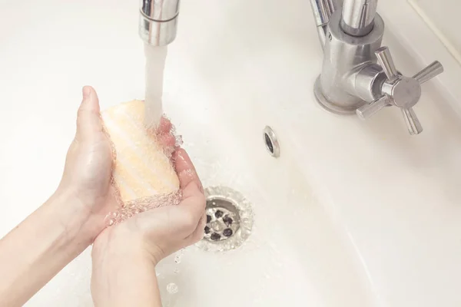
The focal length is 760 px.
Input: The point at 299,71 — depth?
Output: About 79.4 cm.
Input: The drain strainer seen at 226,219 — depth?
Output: About 83.1 cm.
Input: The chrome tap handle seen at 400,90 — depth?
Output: About 64.6 cm.
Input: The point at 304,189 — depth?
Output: About 74.6 cm.
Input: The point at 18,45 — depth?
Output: About 88.3 cm.
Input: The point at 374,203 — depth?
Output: About 69.6 cm.
